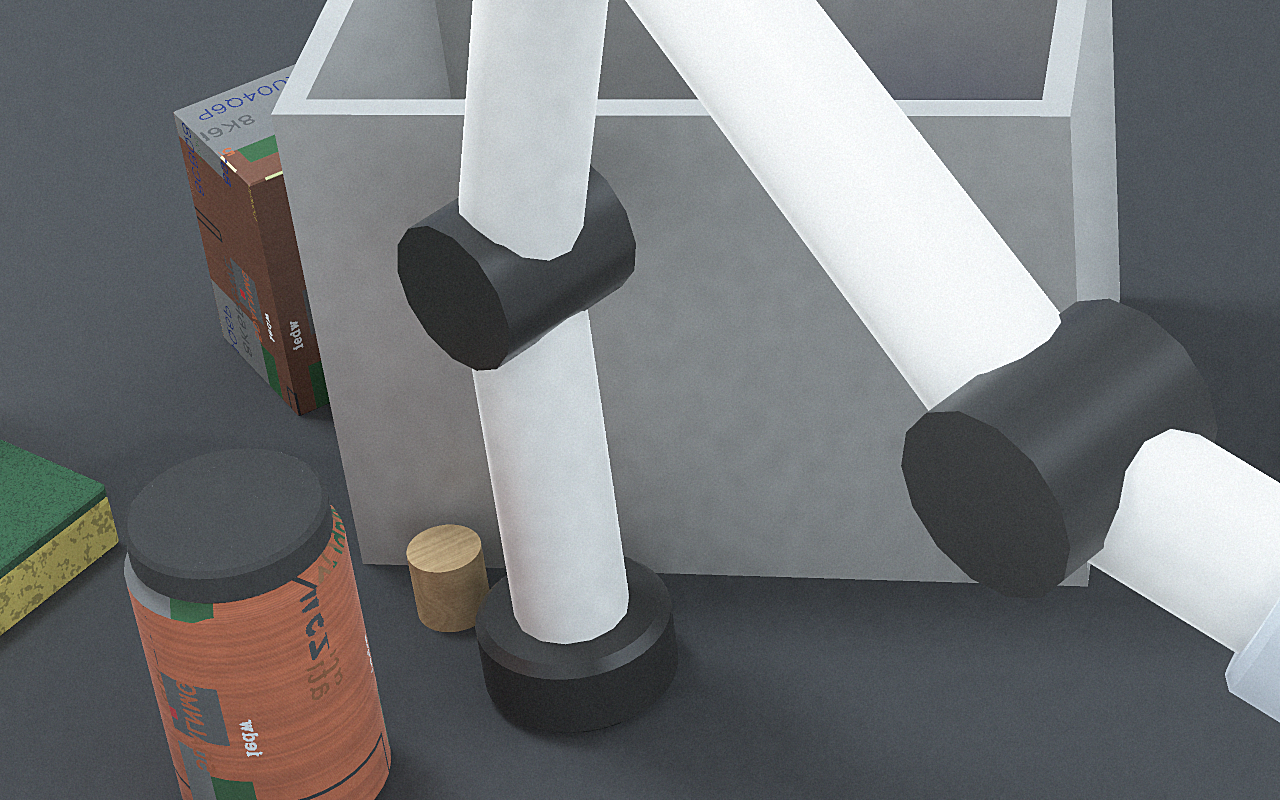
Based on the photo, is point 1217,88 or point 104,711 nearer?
point 104,711

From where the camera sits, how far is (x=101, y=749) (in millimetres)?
1307

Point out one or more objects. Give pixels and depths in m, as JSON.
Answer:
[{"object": "cylinder", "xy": [447, 576], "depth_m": 1.324}]

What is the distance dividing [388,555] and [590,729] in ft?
0.475

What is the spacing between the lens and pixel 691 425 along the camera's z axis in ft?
4.288

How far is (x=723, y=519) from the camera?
133.3 centimetres

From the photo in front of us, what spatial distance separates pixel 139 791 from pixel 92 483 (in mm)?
164

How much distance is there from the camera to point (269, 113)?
1.444 meters

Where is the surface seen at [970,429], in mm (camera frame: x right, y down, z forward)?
(87, 8, 875)

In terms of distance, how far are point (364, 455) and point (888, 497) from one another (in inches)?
8.40

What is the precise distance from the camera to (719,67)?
0.962 metres

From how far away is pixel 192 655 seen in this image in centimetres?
119.1

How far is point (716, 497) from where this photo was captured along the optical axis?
1.327 m

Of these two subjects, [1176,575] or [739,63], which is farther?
[739,63]

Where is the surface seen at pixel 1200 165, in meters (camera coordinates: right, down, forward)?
(0.262, -0.110, 1.554)

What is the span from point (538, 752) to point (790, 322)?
0.192 meters

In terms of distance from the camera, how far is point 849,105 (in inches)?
37.09
